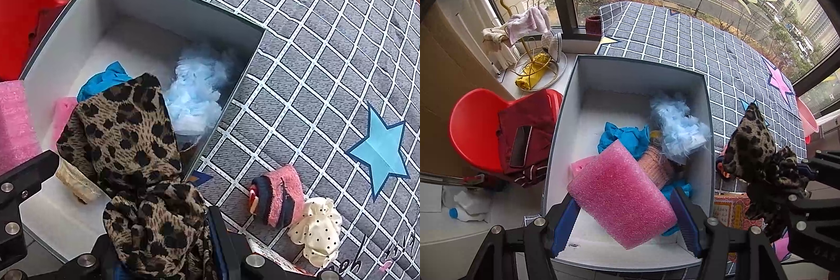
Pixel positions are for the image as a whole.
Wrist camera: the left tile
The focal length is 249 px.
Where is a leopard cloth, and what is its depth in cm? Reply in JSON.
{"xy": [130, 152], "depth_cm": 9.3}
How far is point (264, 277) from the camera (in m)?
0.069
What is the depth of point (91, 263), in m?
0.076
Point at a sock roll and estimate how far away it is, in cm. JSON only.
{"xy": [276, 196], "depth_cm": 23.1}
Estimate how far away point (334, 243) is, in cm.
21.0
